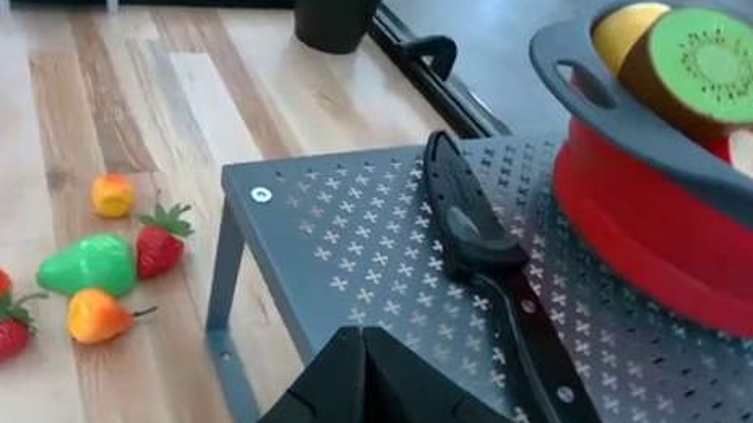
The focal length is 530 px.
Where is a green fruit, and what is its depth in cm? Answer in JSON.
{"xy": [93, 264], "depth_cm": 33.2}
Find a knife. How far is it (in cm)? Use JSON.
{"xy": [482, 253], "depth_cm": 21.5}
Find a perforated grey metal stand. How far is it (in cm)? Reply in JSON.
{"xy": [703, 393], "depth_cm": 20.4}
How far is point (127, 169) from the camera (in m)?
0.423
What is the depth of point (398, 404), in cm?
7.2
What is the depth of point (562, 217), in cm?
27.1
